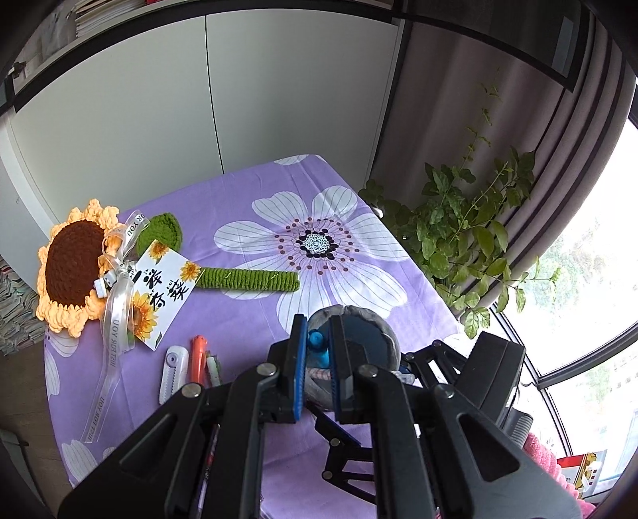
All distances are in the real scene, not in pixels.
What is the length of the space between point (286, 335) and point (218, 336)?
74 mm

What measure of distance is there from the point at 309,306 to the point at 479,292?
1.614 feet

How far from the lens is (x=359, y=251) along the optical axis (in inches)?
12.67

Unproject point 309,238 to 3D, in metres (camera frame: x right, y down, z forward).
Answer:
(-0.014, -0.029, 0.323)

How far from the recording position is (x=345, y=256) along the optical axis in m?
0.314

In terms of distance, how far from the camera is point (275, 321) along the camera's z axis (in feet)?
0.836

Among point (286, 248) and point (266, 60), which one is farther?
point (266, 60)

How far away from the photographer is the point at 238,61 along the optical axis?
15.04 inches

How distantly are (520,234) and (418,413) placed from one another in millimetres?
675

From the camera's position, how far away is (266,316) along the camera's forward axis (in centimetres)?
25.7

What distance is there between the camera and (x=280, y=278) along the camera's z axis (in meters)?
0.265

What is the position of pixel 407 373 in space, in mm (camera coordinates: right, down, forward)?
(72, 92, 177)

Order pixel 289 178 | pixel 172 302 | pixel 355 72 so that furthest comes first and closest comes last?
pixel 355 72
pixel 289 178
pixel 172 302

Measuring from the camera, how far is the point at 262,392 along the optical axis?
70 millimetres

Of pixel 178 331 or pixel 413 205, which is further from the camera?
pixel 413 205

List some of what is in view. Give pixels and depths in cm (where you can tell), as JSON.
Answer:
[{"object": "leafy plant", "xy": [471, 232]}, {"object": "white correction tape", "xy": [173, 373], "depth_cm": 19.3}, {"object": "printed card", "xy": [163, 296], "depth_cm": 22.6}, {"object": "crochet sunflower", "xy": [75, 268]}, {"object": "blue pen", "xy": [317, 345], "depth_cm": 11.8}, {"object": "green stem", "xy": [247, 278], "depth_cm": 25.8}]

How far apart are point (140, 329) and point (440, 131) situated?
81.6 centimetres

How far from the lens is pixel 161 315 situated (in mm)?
215
